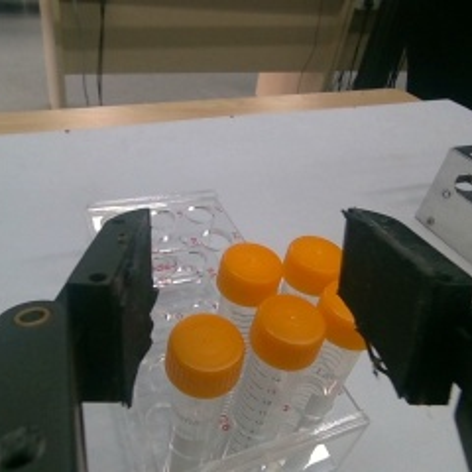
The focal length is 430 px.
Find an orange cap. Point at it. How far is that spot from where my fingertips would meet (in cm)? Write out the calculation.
Where the fingertips would meet: pixel (242, 243), depth ≈ 11.2 cm
Orange cap: pixel (205, 345), depth ≈ 11.3 cm
Ahead = object depth - fingertip depth = 11.3 - 11.2 = 0.1 cm
Right of the fingertips ≈ -0.9 cm
Down from the fingertips ≈ 2.7 cm
Distance = √(ahead² + right² + down²) = √(0.1² + (-0.9)² + 2.7²) = 2.8 cm
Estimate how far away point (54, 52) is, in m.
1.499
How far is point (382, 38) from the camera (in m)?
1.446
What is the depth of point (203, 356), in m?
0.110
